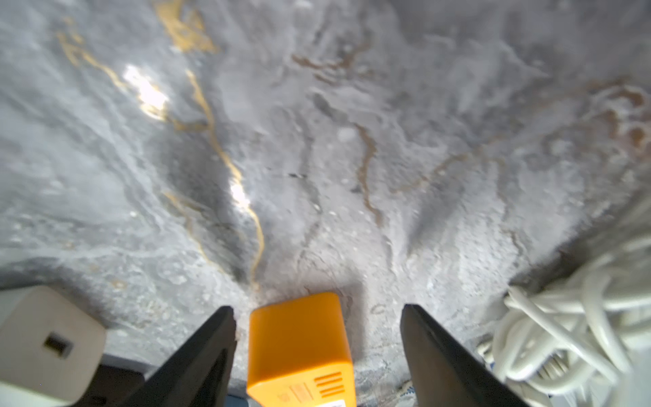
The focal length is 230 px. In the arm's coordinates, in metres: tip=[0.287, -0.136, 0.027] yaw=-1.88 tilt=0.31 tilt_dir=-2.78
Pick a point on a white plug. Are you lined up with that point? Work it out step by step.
White plug: at (53, 340)
Spot straight below the gripper: (312, 273)
Error right in the picture ≈ -0.097 m
Error up in the picture ≈ 0.009 m (measured in the arm's xy plane; from this camera angle, the point appears below the landing spot)
Picture right, in the arm's axes = (cos(yaw), sin(yaw)) = (cos(-1.88), sin(-1.88)) = (-0.304, -0.953)
Picture up, in the arm's axes = (-sin(yaw), cos(yaw)) = (0.953, -0.304)
Move = error right × picture right + error up × picture up = -0.097 × (-0.304, -0.953) + 0.009 × (0.953, -0.304) = (0.038, 0.090) m
Goal = tip + move = (0.287, -0.136) + (0.038, 0.090) = (0.325, -0.046) m
Distance to move = √(0.038² + 0.090²) = 0.098 m
Lined up (within 0.02 m)? 0.098 ≥ 0.02, so no
